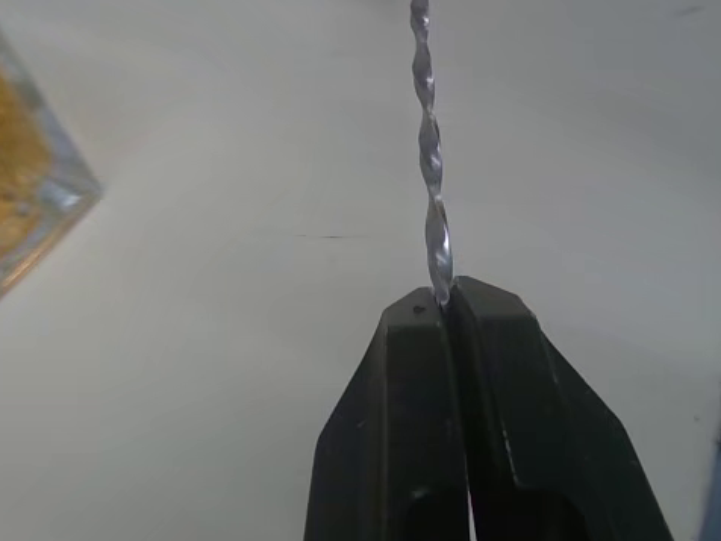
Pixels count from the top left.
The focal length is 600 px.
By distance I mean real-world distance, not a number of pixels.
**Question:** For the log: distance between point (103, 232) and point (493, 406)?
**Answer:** Just about 0.155 metres.

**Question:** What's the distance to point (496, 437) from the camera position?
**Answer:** Its depth is about 0.063 metres.

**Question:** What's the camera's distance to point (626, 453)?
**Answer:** Depth: 0.064 metres.

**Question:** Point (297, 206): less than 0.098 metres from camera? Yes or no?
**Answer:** No

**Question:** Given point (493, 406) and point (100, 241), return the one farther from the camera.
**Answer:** Looks like point (100, 241).

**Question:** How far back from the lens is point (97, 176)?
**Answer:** Around 0.197 metres.

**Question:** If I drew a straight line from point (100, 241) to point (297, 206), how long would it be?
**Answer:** I'd say 0.060 metres.

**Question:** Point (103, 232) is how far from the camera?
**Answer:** 0.187 metres from the camera.

